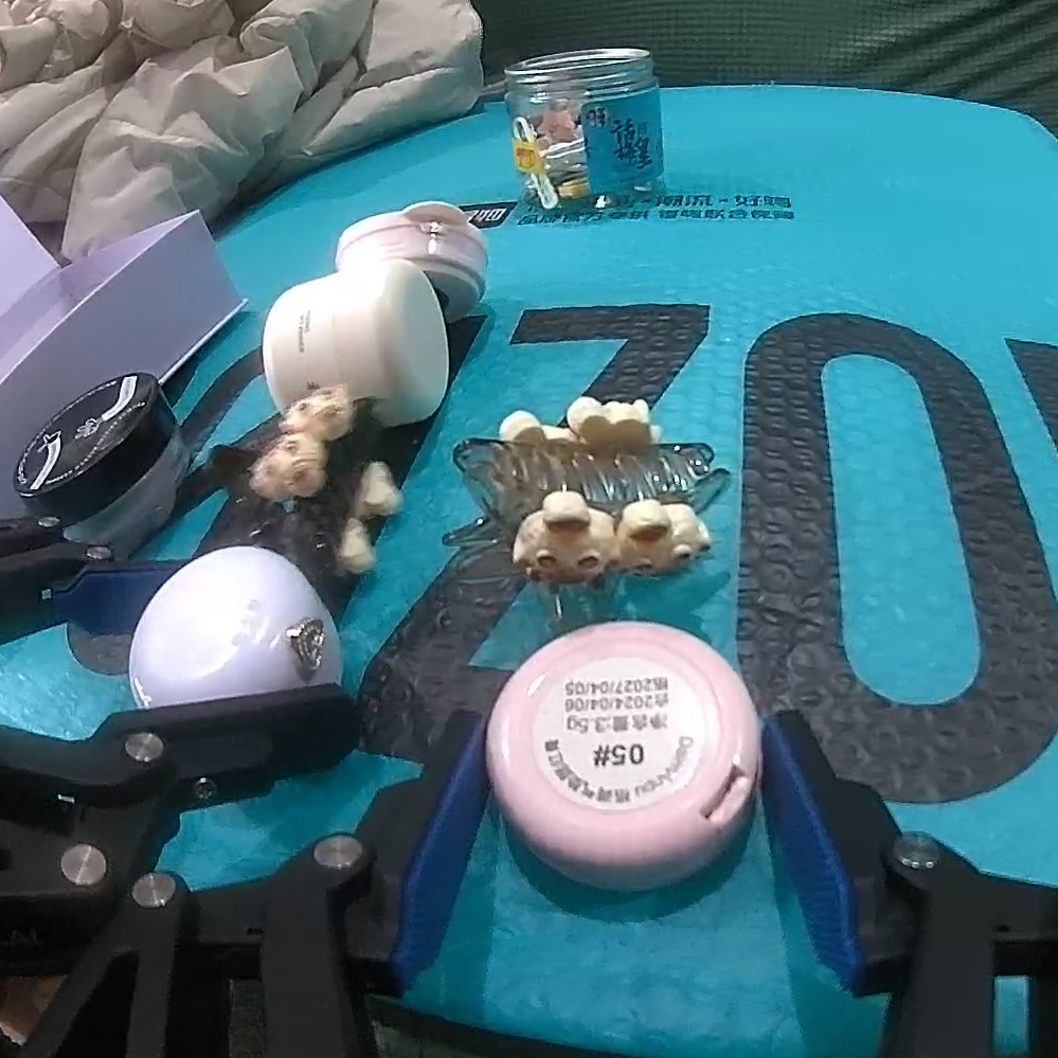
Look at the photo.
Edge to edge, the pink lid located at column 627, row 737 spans 4.2cm.
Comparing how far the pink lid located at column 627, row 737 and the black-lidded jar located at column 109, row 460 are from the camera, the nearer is the pink lid.
